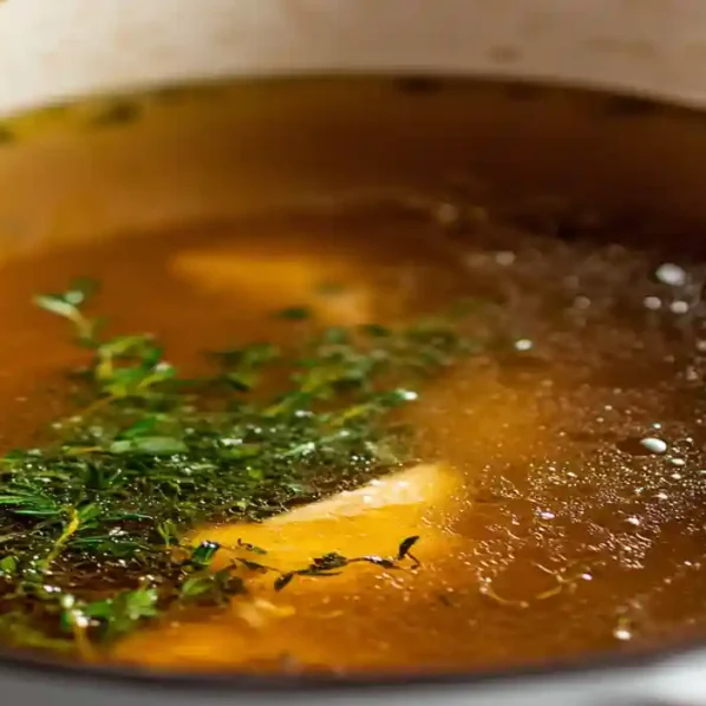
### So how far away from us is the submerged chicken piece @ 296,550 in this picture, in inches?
Looks like 17 inches.

